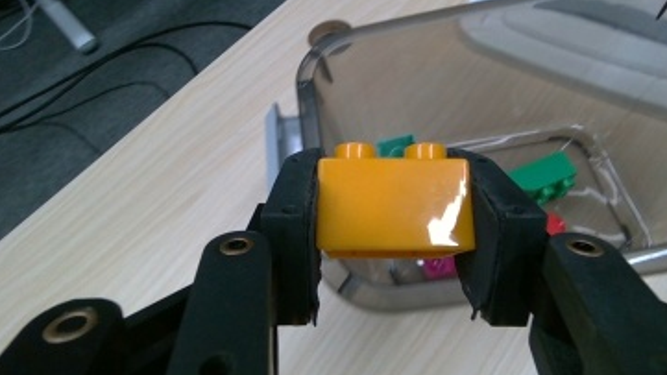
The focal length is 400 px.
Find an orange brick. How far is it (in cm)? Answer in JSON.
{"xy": [396, 205], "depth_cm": 9.3}
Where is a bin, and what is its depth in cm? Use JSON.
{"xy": [514, 80], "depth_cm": 28.7}
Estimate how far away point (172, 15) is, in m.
1.502
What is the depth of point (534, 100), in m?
0.310
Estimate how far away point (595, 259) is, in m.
0.066
